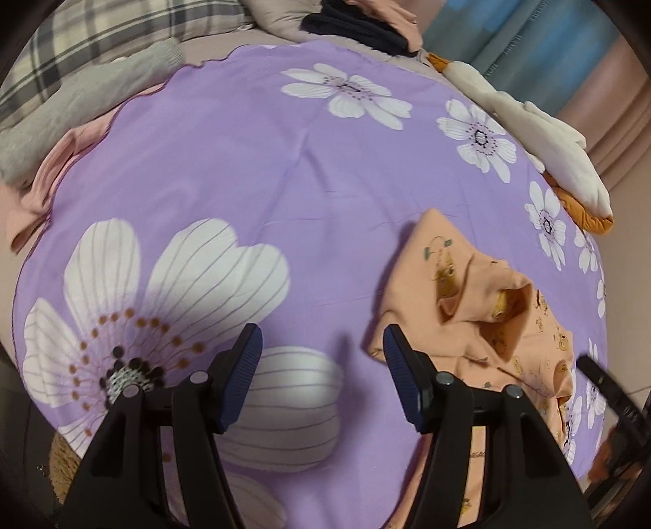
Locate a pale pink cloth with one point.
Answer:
(53, 170)

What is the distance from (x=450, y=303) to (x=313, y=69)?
44.4 centimetres

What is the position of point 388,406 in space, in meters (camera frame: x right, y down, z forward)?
(0.041, 0.093, 0.142)

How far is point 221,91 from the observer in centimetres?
22.9

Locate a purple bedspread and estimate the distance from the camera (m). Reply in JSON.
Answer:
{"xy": [253, 162], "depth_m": 0.198}

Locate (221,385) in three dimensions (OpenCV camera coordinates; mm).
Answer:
(-33, 37, 66)

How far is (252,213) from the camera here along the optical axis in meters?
0.175

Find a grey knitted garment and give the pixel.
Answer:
(81, 89)

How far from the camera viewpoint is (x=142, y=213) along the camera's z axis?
0.139m

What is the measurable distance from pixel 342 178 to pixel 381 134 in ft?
0.470

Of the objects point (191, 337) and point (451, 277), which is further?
point (451, 277)

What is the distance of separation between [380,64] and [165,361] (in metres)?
0.653

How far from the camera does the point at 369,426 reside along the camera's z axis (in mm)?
132

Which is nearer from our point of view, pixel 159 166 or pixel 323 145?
pixel 159 166

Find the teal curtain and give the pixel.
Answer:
(542, 45)

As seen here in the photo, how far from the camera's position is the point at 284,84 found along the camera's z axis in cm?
29.1

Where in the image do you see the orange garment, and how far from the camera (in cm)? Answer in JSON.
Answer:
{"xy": [480, 308], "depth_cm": 16.7}

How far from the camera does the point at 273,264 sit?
162 millimetres

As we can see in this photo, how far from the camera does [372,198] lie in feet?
0.747

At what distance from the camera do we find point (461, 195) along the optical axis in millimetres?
312

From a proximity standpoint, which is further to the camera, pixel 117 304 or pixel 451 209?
pixel 451 209

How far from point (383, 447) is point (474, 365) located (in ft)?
0.348
